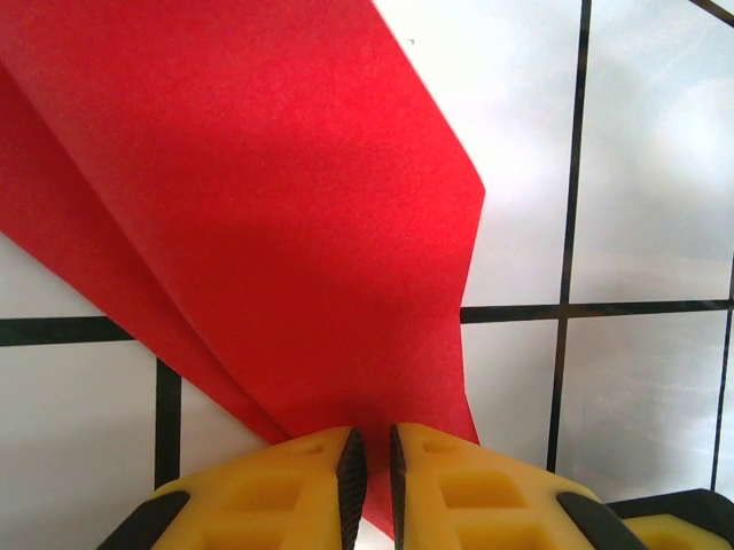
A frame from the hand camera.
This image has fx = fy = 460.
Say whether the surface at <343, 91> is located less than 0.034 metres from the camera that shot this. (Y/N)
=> N
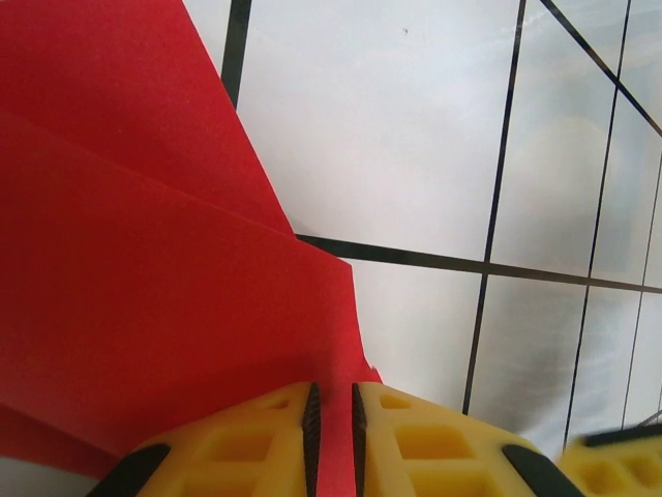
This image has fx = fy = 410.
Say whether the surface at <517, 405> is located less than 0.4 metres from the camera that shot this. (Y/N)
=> Y
